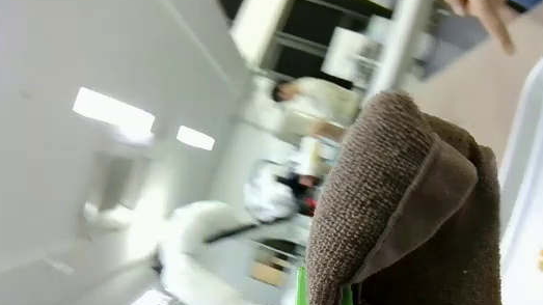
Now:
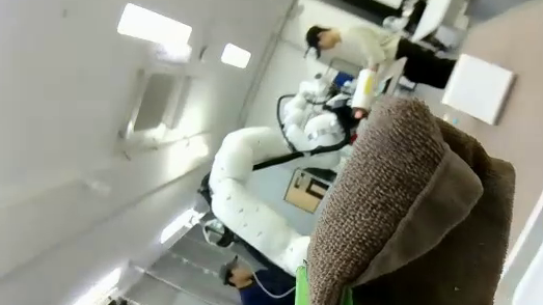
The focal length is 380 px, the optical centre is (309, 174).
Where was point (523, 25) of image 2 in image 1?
[458, 73]
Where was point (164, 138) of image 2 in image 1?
[124, 219]
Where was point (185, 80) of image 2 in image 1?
[144, 162]
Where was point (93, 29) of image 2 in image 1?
[52, 107]
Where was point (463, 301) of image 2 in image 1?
moved
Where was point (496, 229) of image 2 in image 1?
moved
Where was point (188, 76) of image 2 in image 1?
[147, 158]
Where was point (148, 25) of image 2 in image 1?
[106, 105]
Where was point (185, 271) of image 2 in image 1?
out of view
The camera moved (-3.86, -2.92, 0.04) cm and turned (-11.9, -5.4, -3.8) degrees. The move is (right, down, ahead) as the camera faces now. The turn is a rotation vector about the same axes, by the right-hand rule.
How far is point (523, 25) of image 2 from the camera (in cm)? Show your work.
Match in image 1: (458, 73)
Lens distortion: too large to triangulate
Depth ≈ 63.4 cm
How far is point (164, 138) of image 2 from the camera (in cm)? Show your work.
Match in image 1: (124, 219)
Lens distortion: too large to triangulate
Depth ≈ 349.8 cm
